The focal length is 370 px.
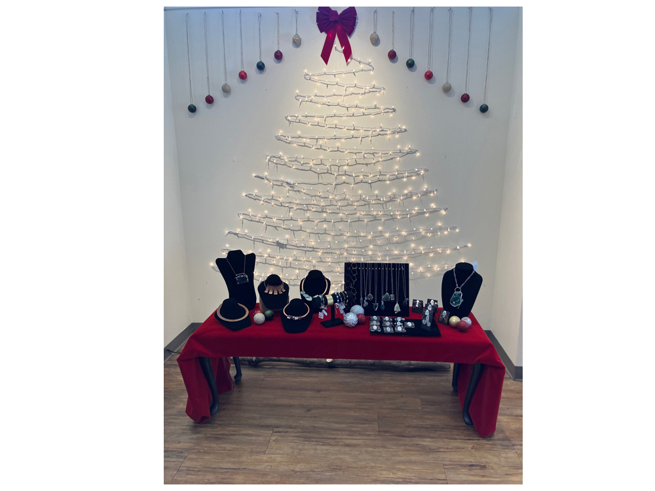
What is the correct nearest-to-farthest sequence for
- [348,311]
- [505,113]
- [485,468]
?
1. [485,468]
2. [348,311]
3. [505,113]

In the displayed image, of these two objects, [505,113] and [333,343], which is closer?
[333,343]

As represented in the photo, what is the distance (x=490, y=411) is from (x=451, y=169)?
187cm

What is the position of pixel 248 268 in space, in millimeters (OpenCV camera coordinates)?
(-543, 161, 2545)

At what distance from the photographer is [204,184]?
3.29 metres

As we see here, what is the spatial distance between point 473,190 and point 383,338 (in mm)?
1655

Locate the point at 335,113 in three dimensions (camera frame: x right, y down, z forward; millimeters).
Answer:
(69, -1090, 3017)

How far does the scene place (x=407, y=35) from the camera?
2858mm

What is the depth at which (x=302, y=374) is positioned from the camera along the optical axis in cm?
289

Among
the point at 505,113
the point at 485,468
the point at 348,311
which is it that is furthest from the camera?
the point at 505,113

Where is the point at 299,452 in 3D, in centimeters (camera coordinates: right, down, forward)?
(-16, 118, 209)

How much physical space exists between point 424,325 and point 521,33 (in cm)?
234

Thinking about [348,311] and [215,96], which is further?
[215,96]

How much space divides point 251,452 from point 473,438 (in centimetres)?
132

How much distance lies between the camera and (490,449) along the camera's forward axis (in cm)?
208

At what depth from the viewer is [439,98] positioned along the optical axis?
9.58 ft

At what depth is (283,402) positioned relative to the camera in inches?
101

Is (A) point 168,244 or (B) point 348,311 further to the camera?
(A) point 168,244

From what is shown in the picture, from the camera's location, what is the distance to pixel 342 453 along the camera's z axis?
2.07 metres

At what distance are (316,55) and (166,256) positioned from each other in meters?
2.08

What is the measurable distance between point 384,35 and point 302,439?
296 cm

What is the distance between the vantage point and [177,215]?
130 inches

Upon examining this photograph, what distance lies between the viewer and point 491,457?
79.7 inches
